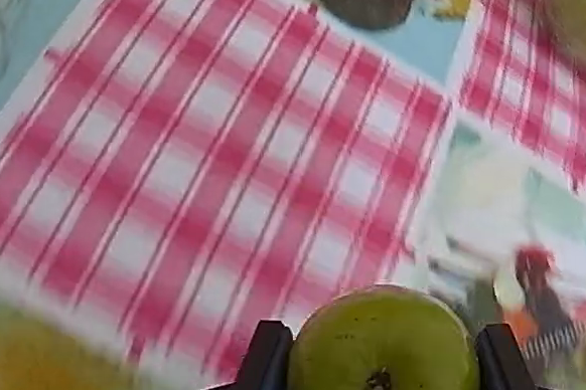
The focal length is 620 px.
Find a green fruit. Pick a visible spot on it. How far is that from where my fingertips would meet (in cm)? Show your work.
Where the fingertips would meet: at (375, 335), depth ≈ 13.1 cm
Green fruit: at (385, 363), depth ≈ 10.2 cm
Ahead = object depth - fingertip depth = 10.2 - 13.1 = -2.9 cm
Right of the fingertips ≈ 0.2 cm
Down from the fingertips ≈ -0.3 cm
Distance = sqrt(ahead^2 + right^2 + down^2) = sqrt((-2.9)^2 + 0.2^2 + (-0.3)^2) = 2.9 cm
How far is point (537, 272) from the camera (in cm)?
22.4
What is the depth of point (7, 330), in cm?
13.7
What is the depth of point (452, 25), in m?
0.25
